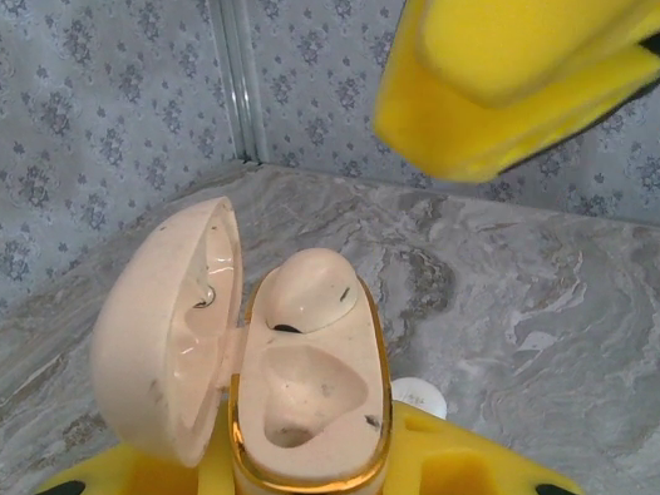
For a vector drawn from the earbud at (x=315, y=286) to the lid in image coordinates, does its horizontal component point left or right?

left

A robot must accept the correct claim about distance to the camera. Which does it accept: the earbud at (x=315, y=286) is nearer or the lid is nearer?

the lid is nearer

Suppose the camera were aimed squarely at the earbud at (x=315, y=286). Which way, right or left, should it pan to center the lid?

left

Compared with the lid, does the earbud at (x=315, y=286) need the focus ring turned more toward infinity?

yes

